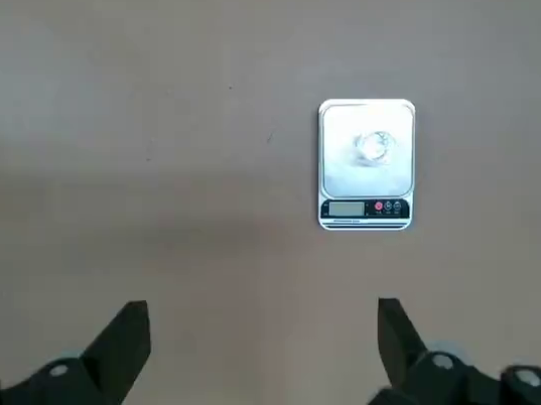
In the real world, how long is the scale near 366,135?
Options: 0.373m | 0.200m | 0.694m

0.200m

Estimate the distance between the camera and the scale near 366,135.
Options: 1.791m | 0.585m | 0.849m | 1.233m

0.585m

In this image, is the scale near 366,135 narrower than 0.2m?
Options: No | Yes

Yes

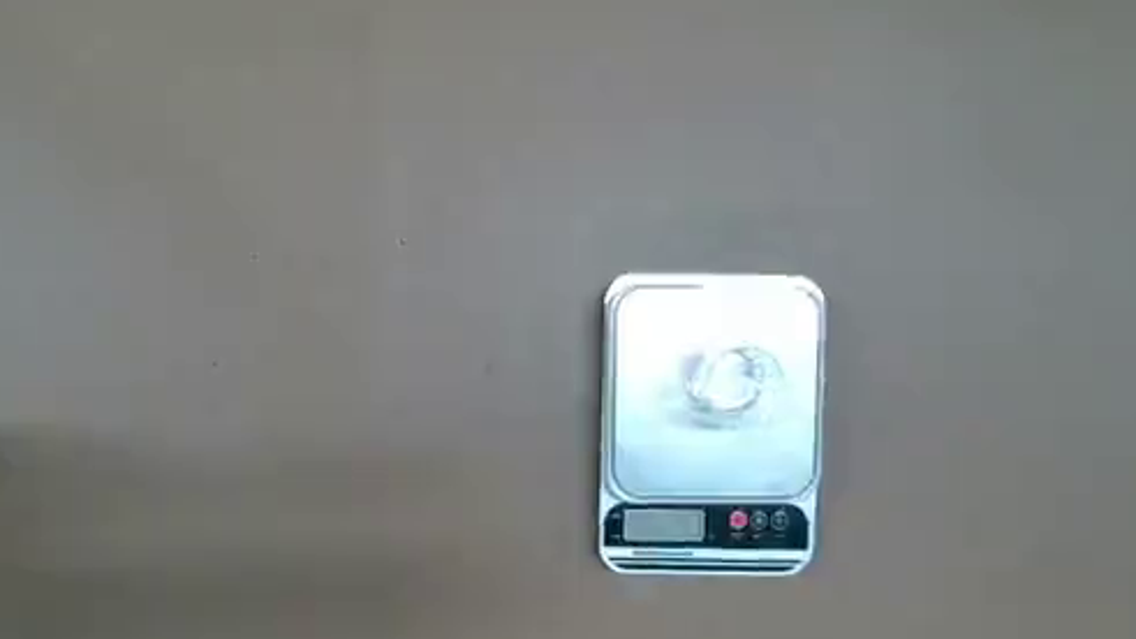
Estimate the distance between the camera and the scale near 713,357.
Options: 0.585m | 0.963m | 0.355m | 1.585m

0.585m

